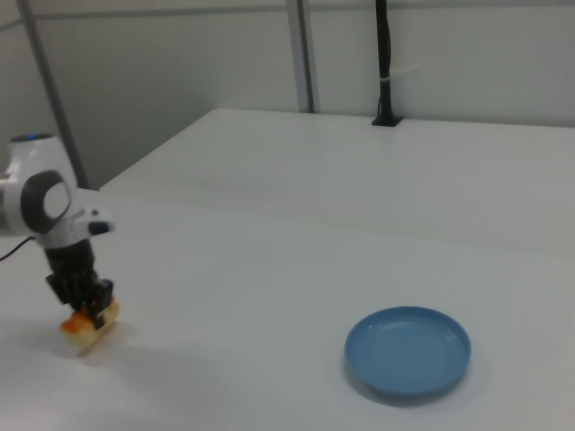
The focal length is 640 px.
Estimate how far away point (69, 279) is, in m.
1.114
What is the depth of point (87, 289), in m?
1.108
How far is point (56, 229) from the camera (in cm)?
102.9
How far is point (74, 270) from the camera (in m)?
1.075
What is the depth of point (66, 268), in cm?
106.9
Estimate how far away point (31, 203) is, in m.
0.916
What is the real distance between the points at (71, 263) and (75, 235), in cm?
5.1
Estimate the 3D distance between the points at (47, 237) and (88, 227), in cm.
6.6
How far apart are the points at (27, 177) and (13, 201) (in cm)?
4.2
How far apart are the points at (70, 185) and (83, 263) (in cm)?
13.6
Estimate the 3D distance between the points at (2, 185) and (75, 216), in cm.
14.3
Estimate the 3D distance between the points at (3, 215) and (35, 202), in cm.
4.8
